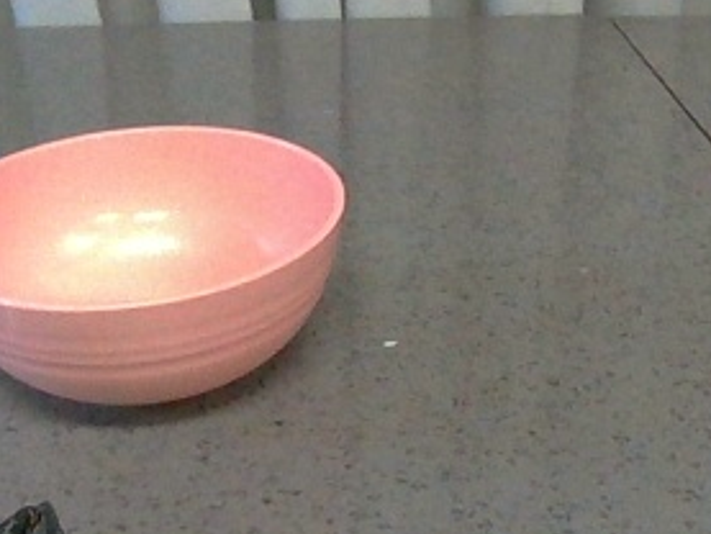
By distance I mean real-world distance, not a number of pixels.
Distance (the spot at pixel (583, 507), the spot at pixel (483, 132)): 0.29 metres.
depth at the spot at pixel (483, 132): 0.53 metres.
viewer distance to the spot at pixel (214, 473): 0.30 metres.
